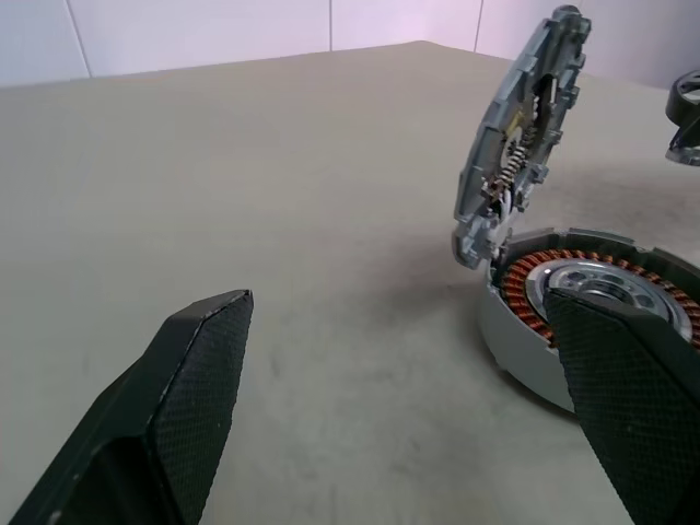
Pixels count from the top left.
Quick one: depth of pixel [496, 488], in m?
0.104 m
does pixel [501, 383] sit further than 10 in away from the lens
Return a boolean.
False
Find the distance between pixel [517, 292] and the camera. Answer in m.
0.140 m
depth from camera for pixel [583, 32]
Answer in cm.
11.7 cm
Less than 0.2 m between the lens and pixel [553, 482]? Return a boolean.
True
